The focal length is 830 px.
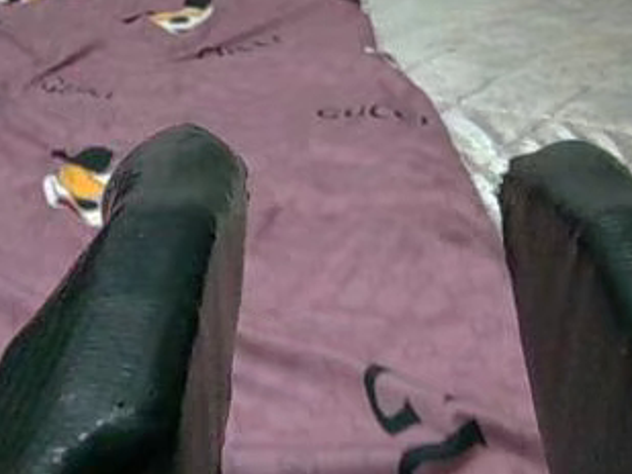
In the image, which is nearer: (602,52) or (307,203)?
(307,203)

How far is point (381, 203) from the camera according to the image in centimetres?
59.4

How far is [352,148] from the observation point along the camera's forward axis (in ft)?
2.237

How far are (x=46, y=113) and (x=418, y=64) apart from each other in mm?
397

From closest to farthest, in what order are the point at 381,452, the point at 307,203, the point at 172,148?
the point at 172,148, the point at 381,452, the point at 307,203

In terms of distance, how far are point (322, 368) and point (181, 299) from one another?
0.379 m

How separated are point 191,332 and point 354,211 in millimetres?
524

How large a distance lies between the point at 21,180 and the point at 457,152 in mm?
358

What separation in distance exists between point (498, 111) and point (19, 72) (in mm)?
526

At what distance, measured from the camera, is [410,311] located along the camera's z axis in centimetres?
47.1

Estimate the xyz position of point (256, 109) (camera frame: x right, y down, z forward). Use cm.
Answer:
(-5.6, -11.9, 77.1)

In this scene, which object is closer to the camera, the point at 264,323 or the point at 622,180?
the point at 622,180

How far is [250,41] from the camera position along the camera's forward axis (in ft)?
3.086

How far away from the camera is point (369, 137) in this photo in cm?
69.5

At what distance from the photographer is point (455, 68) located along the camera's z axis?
2.945ft

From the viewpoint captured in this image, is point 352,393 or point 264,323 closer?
point 352,393

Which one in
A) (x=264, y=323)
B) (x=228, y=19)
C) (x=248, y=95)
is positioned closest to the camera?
(x=264, y=323)

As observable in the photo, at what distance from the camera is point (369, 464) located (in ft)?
1.250

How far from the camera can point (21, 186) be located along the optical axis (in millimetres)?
672

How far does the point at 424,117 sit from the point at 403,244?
25.0 cm

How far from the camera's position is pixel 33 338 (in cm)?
6.5

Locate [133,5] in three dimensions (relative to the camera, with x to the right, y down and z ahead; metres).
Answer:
(-0.246, -0.311, 1.095)

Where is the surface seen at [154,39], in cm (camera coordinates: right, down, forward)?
(-19.4, -23.5, 97.7)
